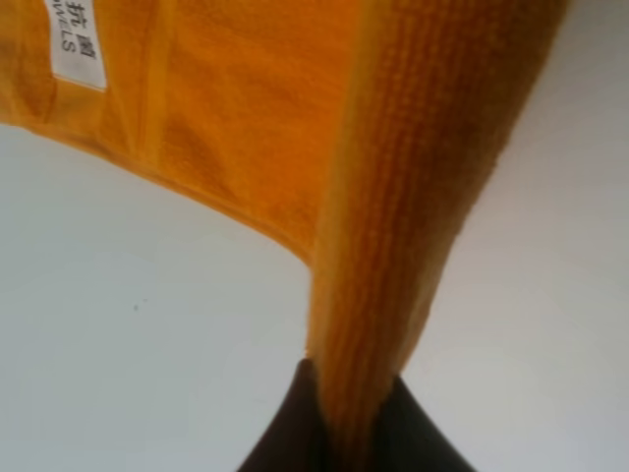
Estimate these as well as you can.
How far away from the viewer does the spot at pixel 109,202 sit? 35.0 cm
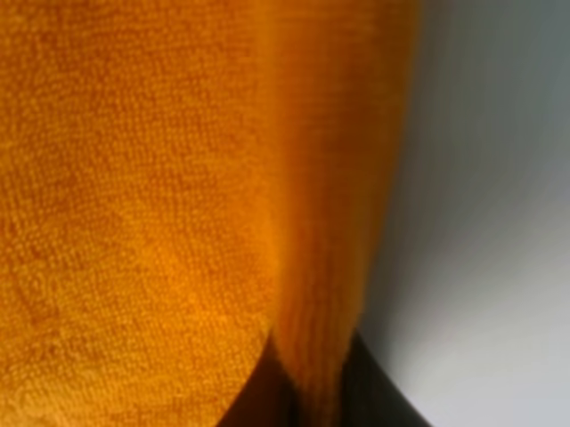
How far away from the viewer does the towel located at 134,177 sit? 11.4 cm
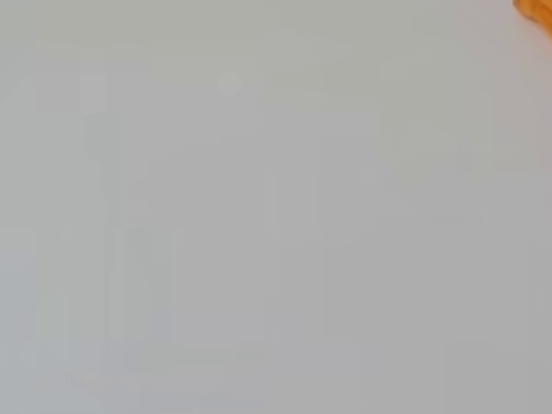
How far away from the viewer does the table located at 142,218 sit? 47.5 cm
